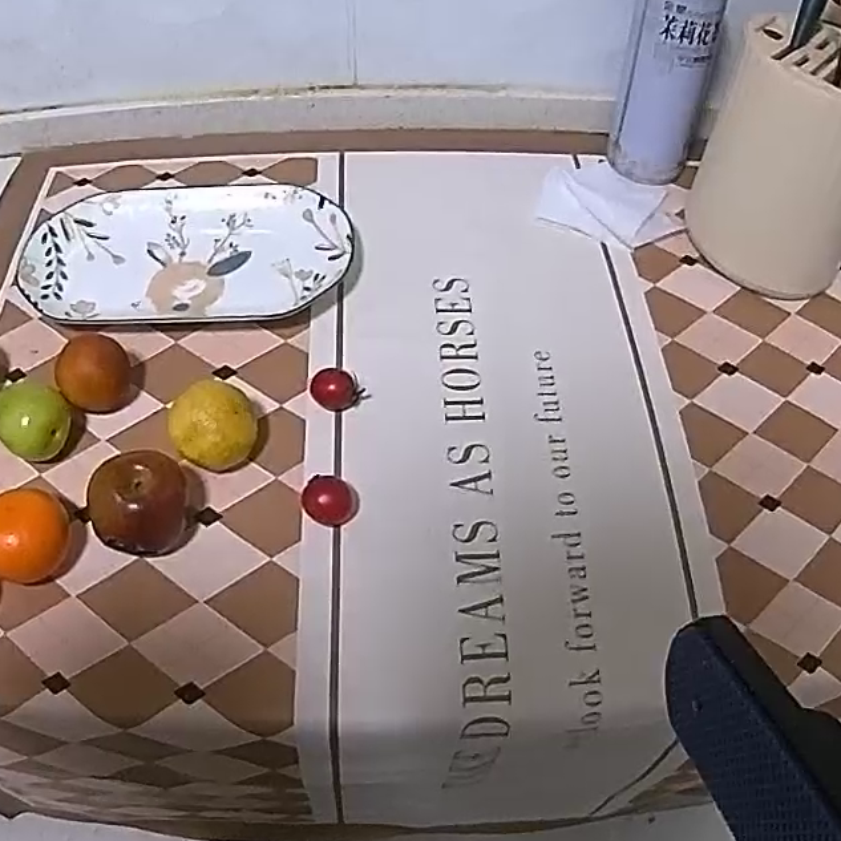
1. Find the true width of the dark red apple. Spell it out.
six centimetres
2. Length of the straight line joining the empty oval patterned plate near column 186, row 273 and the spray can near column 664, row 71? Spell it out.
forty-four centimetres
